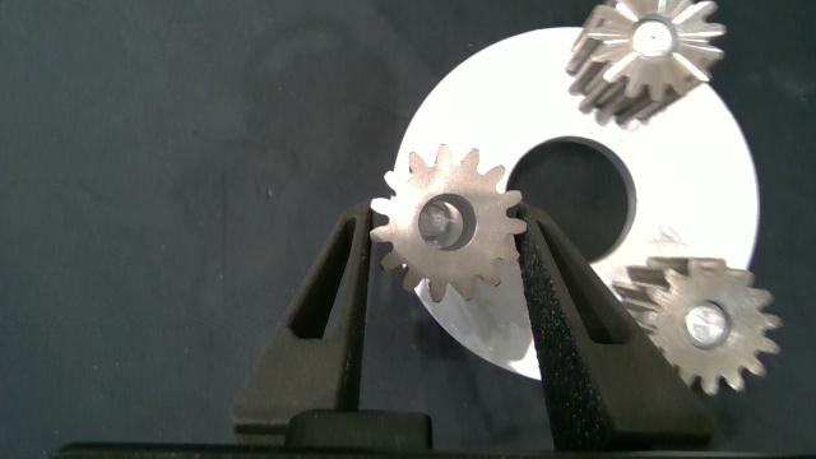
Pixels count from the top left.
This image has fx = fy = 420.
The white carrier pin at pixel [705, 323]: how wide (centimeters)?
approximately 1.3 centimeters
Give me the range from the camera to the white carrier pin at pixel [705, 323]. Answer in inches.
approximately 5.2 inches
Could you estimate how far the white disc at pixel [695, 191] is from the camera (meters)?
approximately 0.160 meters
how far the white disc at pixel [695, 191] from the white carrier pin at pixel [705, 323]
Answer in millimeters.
approximately 55 millimeters
